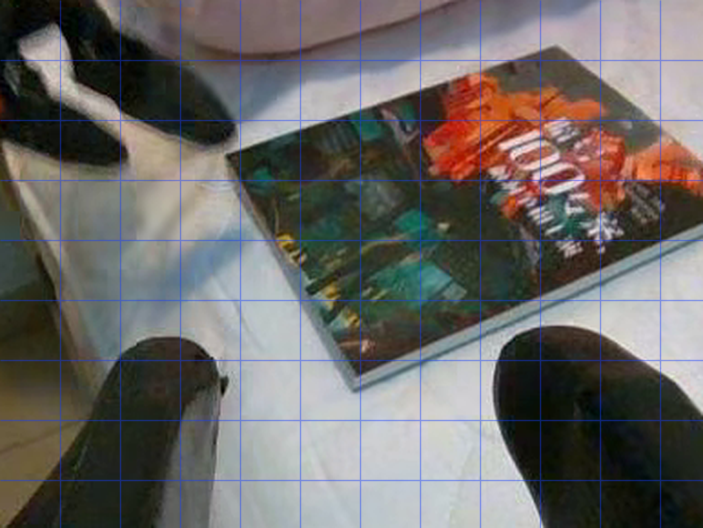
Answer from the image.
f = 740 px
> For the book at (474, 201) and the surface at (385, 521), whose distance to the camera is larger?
The book at (474, 201)
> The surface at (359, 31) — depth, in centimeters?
42.4 cm
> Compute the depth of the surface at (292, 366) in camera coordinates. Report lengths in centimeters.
30.8 cm
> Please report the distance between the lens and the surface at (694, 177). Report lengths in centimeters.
35.2 cm
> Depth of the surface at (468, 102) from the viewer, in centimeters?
39.2 cm
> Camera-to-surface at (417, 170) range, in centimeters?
35.9 cm
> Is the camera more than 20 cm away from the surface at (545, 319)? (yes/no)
Yes
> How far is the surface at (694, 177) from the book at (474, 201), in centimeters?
10.3 cm
